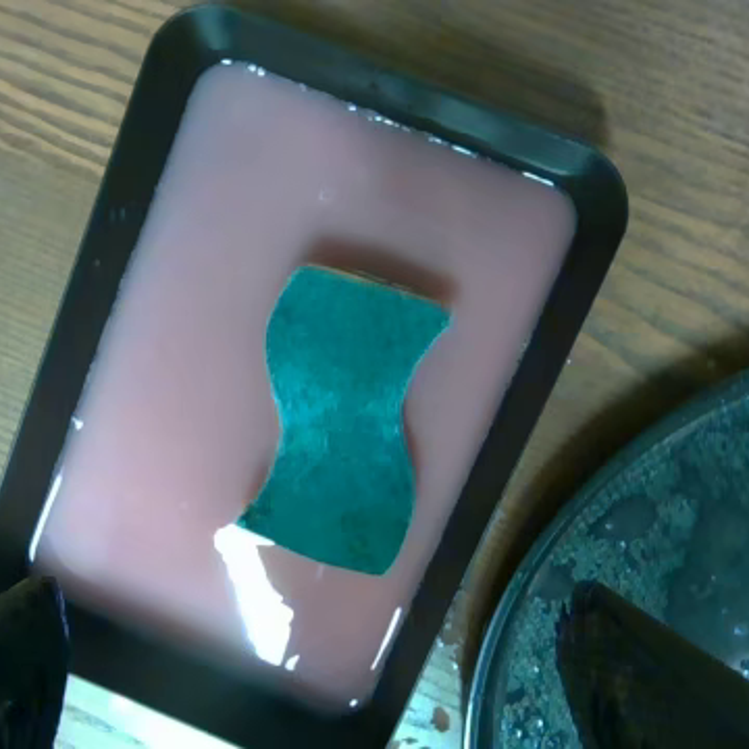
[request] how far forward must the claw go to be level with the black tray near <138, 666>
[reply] 14.0 cm
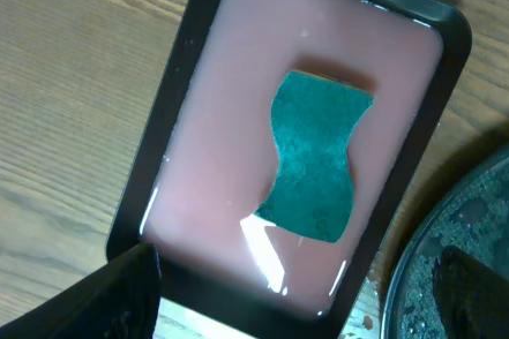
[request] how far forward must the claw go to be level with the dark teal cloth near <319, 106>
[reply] 17.5 cm
